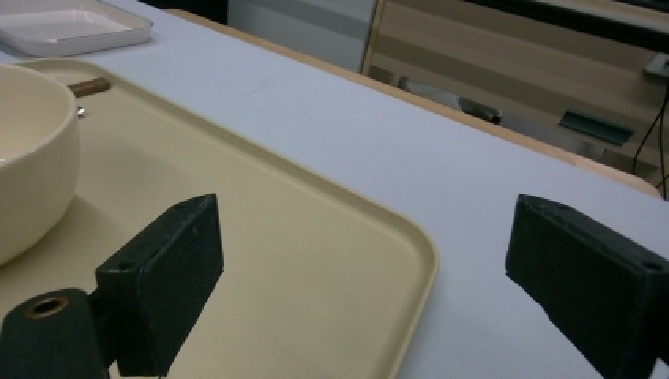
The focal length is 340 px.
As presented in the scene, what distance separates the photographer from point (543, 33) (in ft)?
3.802

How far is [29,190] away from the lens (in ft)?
0.438

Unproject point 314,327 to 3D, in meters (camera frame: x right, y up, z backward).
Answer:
(-0.009, -0.066, -0.164)

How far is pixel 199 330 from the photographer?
0.505 ft

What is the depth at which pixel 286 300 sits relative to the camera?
0.568 feet

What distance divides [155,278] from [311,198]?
17.8cm

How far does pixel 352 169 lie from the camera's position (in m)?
0.282

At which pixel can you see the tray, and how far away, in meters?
[316, 261], 0.197 meters

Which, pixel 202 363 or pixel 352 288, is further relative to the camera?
pixel 352 288

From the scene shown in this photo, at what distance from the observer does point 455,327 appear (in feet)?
0.593

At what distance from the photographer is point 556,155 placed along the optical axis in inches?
16.77

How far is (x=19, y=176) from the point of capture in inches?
5.00

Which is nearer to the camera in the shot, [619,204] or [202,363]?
[202,363]

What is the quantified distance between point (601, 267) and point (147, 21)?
51.7cm

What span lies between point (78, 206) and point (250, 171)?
0.105m

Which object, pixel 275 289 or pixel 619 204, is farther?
pixel 619 204

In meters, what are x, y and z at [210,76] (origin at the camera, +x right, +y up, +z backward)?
(-0.137, 0.125, -0.379)

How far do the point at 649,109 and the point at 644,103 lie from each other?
0.087 ft
